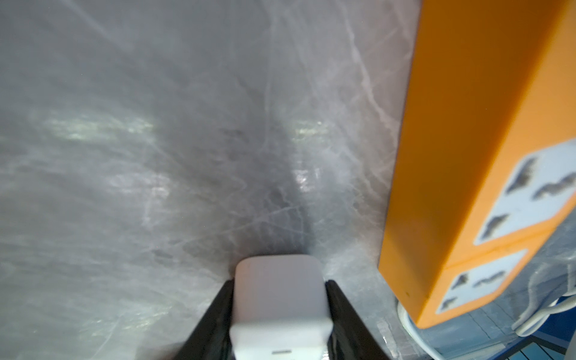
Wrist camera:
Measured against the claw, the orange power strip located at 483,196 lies right.
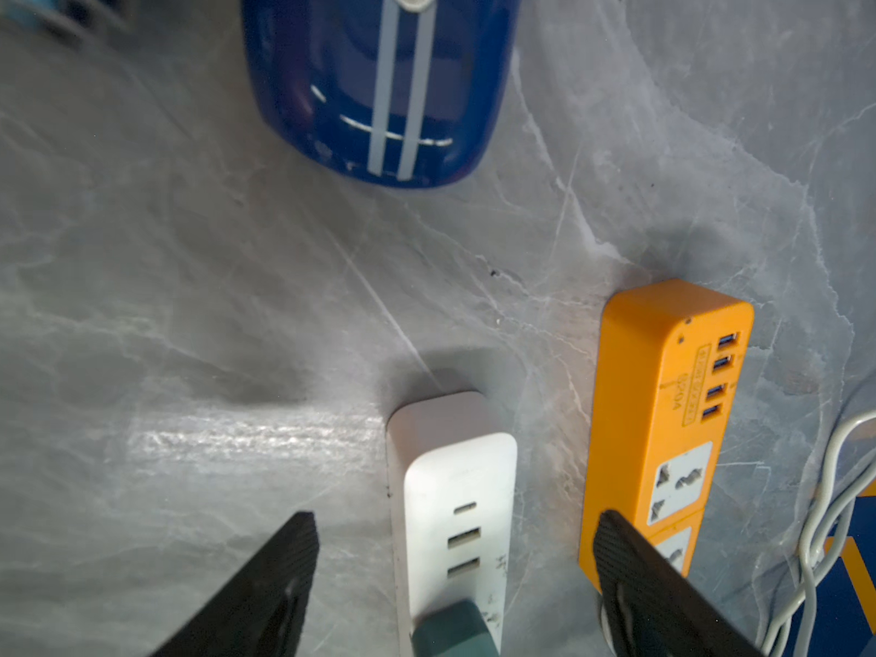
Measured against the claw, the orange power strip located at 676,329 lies right.
